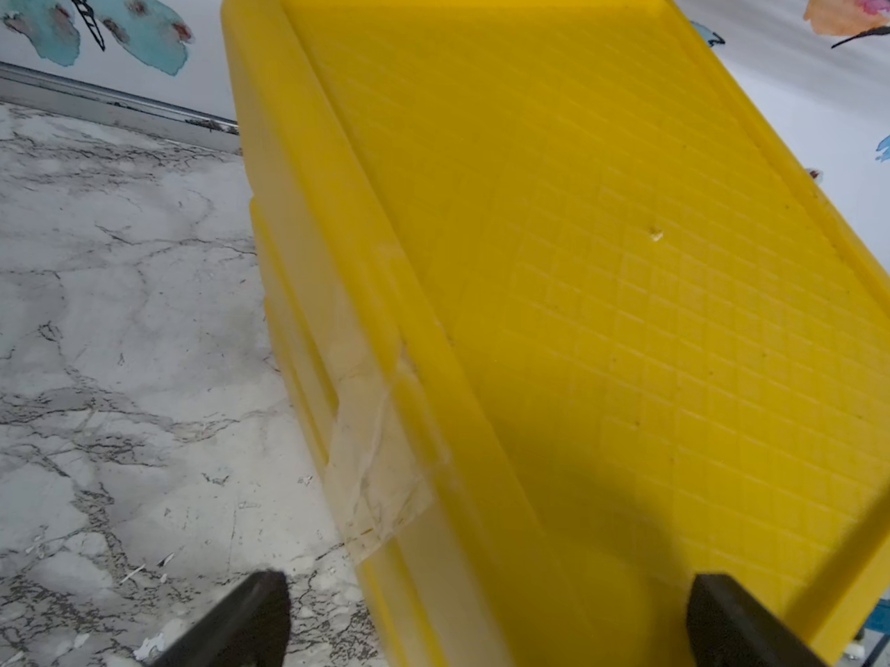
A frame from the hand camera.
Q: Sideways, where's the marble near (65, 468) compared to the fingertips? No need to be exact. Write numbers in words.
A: left by twenty-two centimetres
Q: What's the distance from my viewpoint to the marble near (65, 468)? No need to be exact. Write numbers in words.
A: twenty-five centimetres
